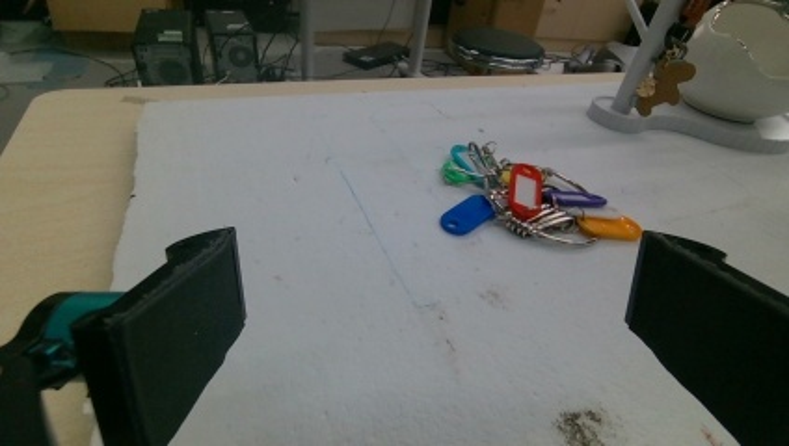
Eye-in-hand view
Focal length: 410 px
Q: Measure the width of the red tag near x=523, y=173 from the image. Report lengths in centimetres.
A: approx. 2.2 cm
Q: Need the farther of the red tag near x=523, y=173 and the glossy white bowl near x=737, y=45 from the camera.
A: the glossy white bowl
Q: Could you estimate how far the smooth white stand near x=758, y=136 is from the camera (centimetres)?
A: approx. 40.8 cm
